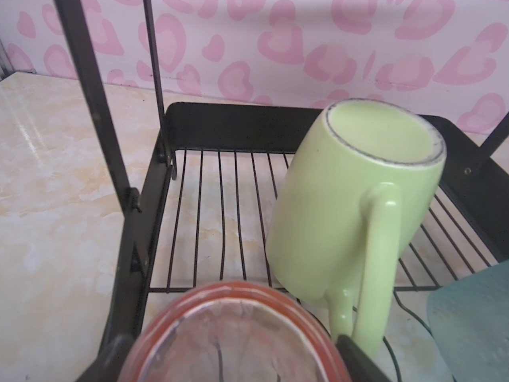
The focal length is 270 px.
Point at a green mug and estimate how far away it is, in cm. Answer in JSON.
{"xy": [363, 175], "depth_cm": 11.7}
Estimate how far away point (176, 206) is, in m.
0.262
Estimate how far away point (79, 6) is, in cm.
7.2
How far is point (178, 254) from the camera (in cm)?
22.6
